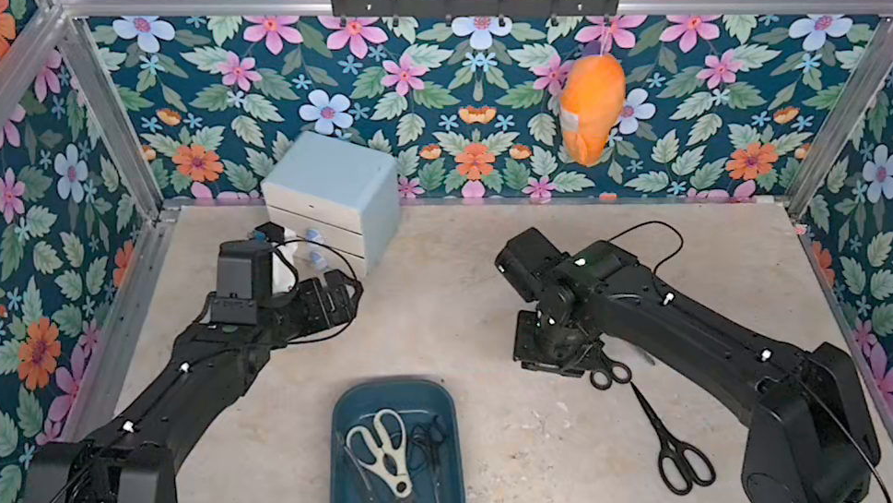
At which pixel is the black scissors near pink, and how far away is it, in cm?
(432, 434), 93.4 cm
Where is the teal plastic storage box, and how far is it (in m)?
(350, 401), 0.910 m
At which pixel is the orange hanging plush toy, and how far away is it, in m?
(593, 109), 0.988 m
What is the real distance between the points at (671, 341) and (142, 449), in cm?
42.8
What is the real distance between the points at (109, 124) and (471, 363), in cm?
70.0
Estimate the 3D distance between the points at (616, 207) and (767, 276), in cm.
27.8
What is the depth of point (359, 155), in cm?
107.6
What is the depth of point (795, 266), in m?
1.148
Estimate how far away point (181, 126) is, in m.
1.141
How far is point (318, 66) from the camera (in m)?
1.058
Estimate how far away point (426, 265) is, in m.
1.141
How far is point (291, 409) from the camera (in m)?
0.976
